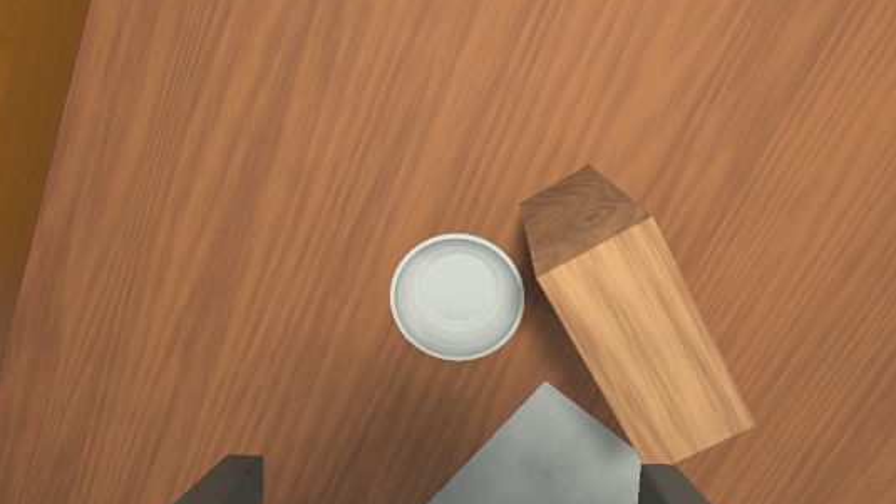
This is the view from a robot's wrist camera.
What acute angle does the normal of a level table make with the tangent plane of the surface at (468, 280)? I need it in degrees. ~90 deg.
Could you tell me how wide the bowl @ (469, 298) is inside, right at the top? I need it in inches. ~3.5 in.
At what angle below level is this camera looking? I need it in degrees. ~74 deg.
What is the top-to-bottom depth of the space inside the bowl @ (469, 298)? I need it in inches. ~1.0 in.
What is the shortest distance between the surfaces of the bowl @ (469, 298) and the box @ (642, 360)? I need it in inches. ~0.9 in.
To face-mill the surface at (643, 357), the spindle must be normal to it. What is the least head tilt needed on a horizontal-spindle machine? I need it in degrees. ~90 deg.
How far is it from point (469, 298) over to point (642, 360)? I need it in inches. ~7.7 in.
